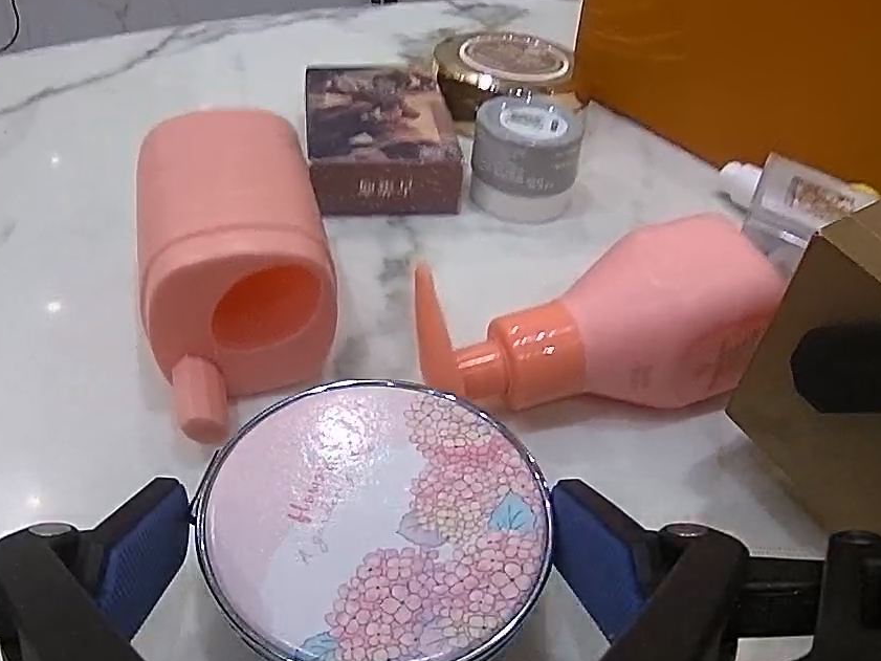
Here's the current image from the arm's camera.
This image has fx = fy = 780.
<question>What's the actual width across the pink bottle at (x=235, y=258)?</question>
<answer>4.9 cm</answer>
<question>What's the real length of the pink bottle at (x=235, y=258), longest dimension?</question>
<answer>8.6 cm</answer>
<question>Tell which is farther away: the round pink-patterned lid at (x=374, y=527) or the pink bottle at (x=235, y=258).</question>
<answer>the pink bottle</answer>
